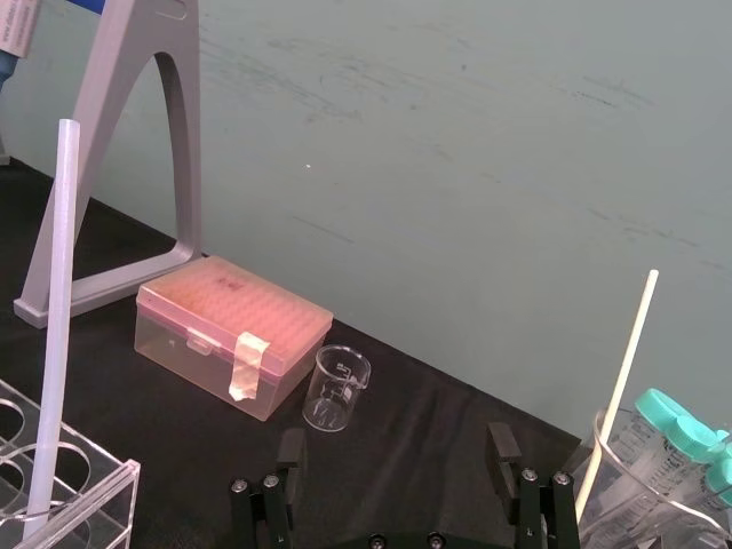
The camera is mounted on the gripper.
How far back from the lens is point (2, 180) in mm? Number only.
476
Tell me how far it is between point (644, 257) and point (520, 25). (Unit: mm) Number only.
341
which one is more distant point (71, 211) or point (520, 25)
point (520, 25)
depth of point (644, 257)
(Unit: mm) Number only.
597
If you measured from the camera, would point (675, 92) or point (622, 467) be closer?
point (622, 467)
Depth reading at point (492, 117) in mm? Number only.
600
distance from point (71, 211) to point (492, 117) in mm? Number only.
547
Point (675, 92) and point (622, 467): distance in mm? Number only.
493
